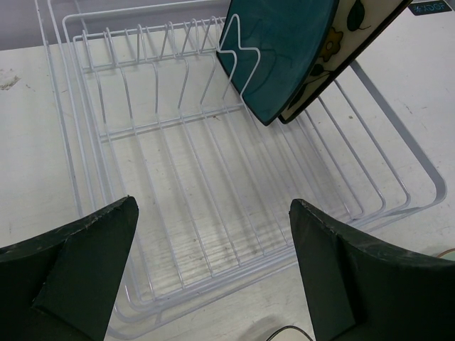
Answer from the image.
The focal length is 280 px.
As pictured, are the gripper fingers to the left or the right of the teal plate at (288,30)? left
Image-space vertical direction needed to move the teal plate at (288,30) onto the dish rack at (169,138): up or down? down
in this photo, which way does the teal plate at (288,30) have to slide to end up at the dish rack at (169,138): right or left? left
